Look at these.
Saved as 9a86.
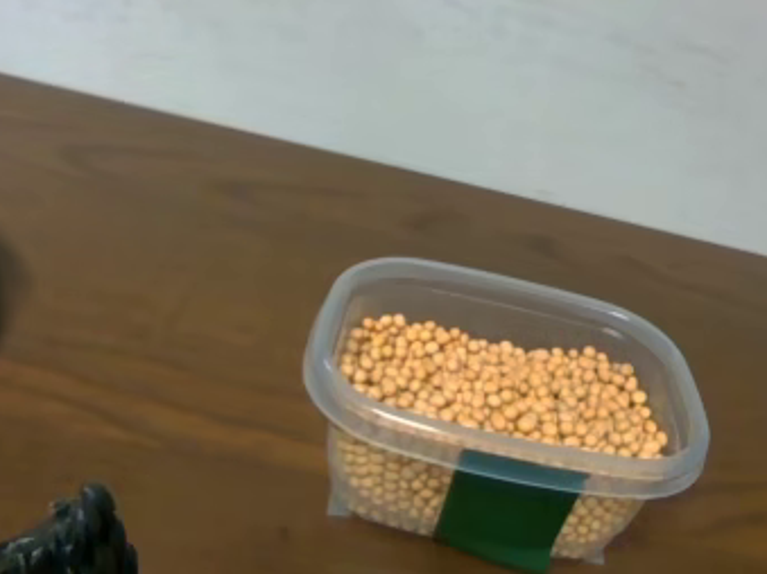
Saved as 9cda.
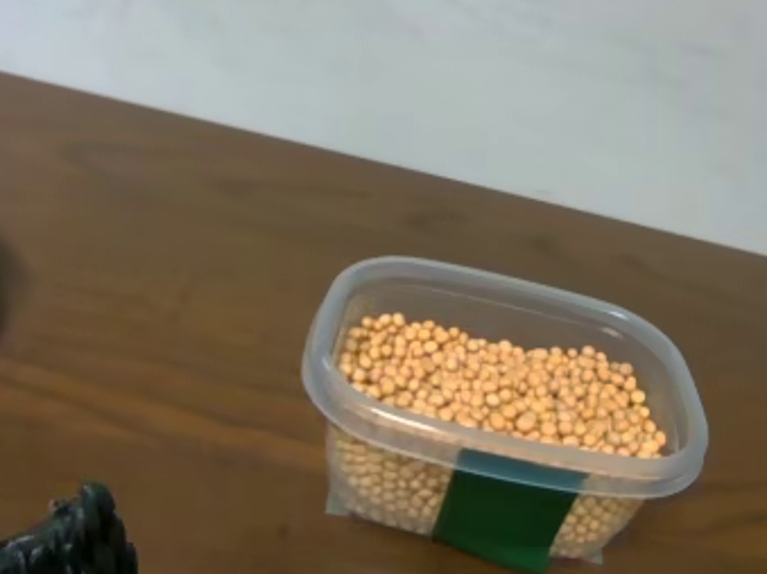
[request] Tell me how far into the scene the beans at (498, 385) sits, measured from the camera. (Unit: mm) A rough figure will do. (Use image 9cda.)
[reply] 306
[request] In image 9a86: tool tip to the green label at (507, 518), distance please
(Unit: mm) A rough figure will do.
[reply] 190
